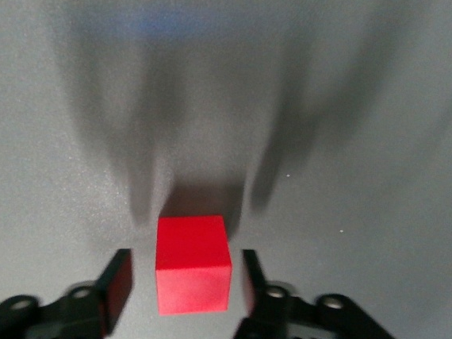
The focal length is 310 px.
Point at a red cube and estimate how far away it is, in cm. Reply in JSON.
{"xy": [193, 263], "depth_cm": 14.2}
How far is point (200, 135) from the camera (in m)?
0.146
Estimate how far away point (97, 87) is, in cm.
13.0
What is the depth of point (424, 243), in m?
0.201
